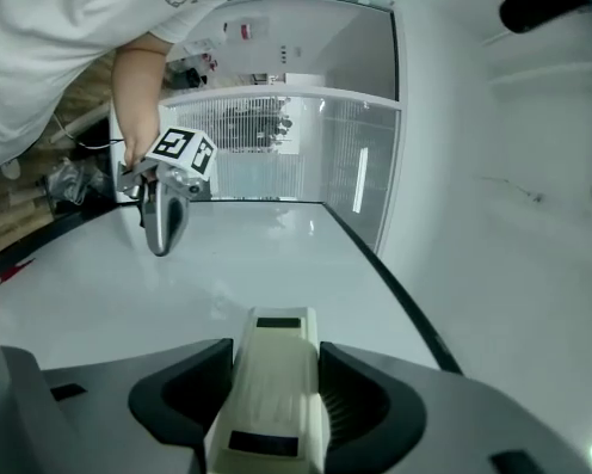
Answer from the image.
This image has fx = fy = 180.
the eraser at x=279, y=342 observed depth:
9 cm
viewer distance to the spot at pixel x=307, y=395:
7 cm
the spot at pixel x=246, y=232 z distance from camera:
37 cm
greater camera distance (the spot at pixel x=267, y=402, the spot at pixel x=429, y=256):
the spot at pixel x=429, y=256
